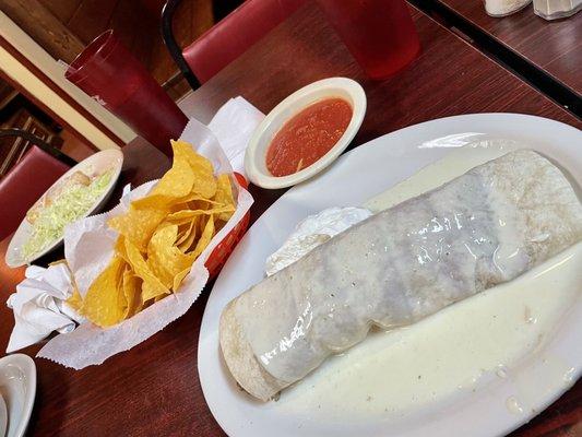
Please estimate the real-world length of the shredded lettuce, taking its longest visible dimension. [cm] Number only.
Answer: 15
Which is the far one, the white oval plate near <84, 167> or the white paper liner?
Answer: white oval plate
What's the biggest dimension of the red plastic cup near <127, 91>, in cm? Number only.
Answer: 15
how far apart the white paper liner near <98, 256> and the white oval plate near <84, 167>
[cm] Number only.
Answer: 31
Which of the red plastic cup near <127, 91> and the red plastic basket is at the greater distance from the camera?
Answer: red plastic cup
